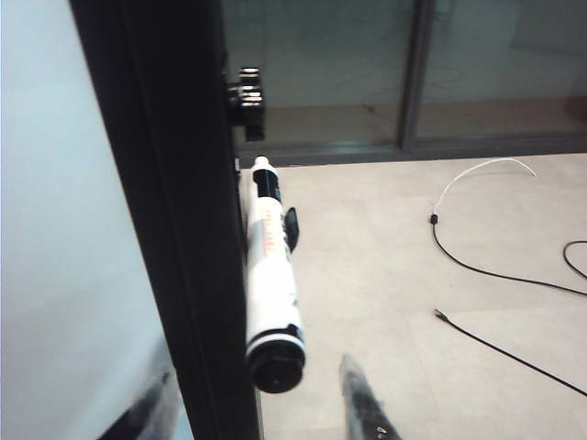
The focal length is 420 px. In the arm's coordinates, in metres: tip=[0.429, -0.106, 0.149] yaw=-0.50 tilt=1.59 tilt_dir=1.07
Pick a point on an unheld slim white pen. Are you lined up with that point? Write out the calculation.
Unheld slim white pen: at (269, 275)
Where the gripper would land, going straight down: (261, 407)
Error right in the image ≈ -0.001 m
Error up in the image ≈ 0.038 m
Image right, in the arm's axes = (cos(yaw), sin(yaw)) = (cos(-0.50), sin(-0.50)) = (0.878, -0.479)
Image up, in the arm's axes = (-sin(yaw), cos(yaw)) = (0.479, 0.878)
Move = error right × image right + error up × image up = -0.001 × (0.878, -0.479) + 0.038 × (0.479, 0.878) = (0.017, 0.034) m
Goal = tip + move = (0.429, -0.106) + (0.017, 0.034) = (0.446, -0.072) m
Distance to move = √(0.017² + 0.034²) = 0.038 m
Lined up (within 0.02 m)? 0.038 ≥ 0.02, so no
